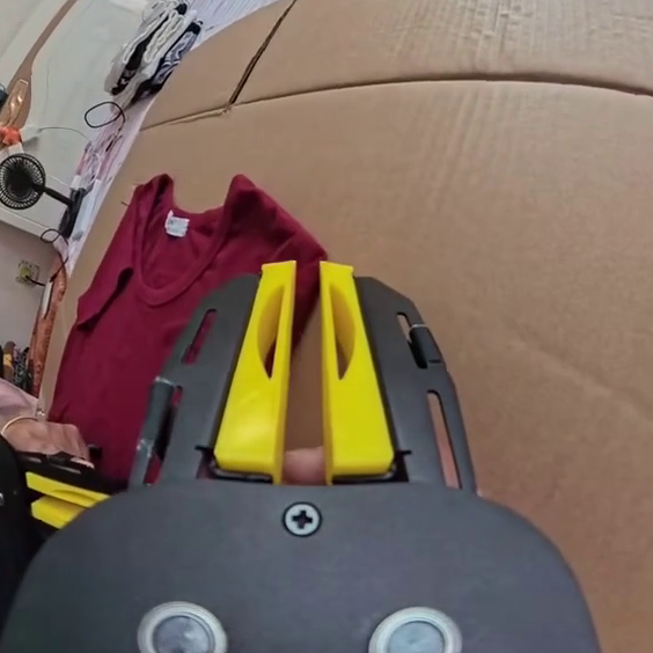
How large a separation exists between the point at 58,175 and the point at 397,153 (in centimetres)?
197.8

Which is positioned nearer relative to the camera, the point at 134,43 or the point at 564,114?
the point at 564,114

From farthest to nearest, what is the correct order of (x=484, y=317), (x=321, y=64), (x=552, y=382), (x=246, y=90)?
1. (x=246, y=90)
2. (x=321, y=64)
3. (x=484, y=317)
4. (x=552, y=382)

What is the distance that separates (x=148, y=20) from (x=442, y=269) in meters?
1.546

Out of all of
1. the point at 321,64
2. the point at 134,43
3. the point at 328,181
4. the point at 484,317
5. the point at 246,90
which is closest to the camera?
the point at 484,317

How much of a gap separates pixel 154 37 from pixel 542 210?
1513 millimetres

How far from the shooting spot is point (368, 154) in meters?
0.281

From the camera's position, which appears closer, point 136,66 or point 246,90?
point 246,90

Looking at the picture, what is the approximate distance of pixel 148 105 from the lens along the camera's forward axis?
3.209 ft

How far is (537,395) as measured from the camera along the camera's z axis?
175 mm

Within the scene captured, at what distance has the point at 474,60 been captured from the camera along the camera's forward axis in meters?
0.224

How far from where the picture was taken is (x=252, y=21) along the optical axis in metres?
0.549

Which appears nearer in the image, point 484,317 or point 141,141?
point 484,317

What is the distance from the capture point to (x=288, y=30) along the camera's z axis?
0.434 meters

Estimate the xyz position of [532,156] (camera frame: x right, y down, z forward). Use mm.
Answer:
(157, -118, 192)

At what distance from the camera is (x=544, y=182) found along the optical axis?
186 millimetres

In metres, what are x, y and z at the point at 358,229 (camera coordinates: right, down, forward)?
(0.029, -0.083, 0.273)

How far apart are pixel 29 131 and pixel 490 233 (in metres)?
2.163

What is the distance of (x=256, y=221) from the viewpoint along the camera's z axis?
0.331 metres

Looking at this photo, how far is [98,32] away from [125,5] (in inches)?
10.96

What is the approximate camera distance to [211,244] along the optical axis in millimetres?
380

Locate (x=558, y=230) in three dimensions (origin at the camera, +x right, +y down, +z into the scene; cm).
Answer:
(15.6, -5.6, 17.9)

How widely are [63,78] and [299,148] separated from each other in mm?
2006
